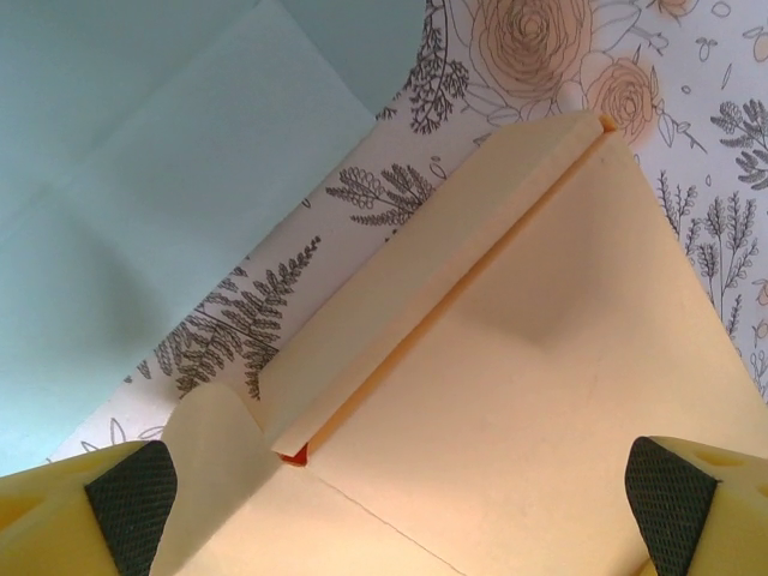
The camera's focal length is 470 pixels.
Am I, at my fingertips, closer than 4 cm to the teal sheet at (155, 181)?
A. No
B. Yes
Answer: A
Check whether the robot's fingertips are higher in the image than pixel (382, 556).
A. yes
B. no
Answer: A
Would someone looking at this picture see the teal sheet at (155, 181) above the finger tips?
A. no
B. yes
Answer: B
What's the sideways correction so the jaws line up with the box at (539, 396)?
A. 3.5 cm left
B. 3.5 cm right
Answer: B
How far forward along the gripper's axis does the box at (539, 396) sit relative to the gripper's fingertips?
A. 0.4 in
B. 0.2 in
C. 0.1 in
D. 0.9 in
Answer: D
